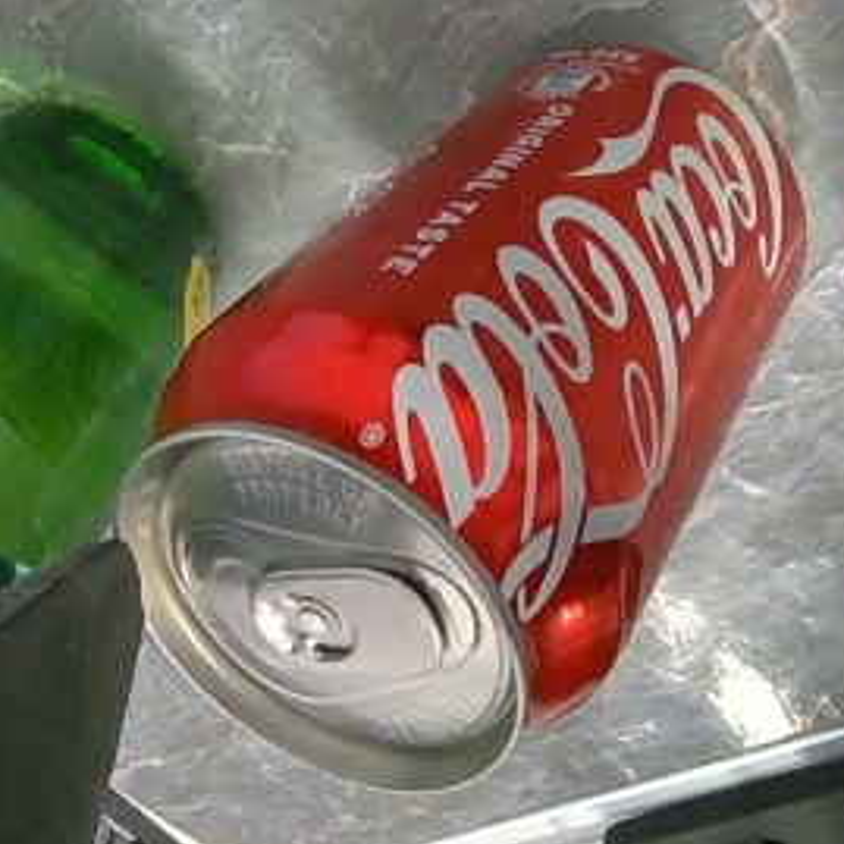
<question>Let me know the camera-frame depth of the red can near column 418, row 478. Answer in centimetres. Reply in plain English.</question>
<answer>The z-distance from the camera to the red can near column 418, row 478 is 12.7 centimetres.</answer>
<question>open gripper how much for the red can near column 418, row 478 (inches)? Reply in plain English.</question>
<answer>The red can near column 418, row 478 has a width of 2.4 inches.</answer>
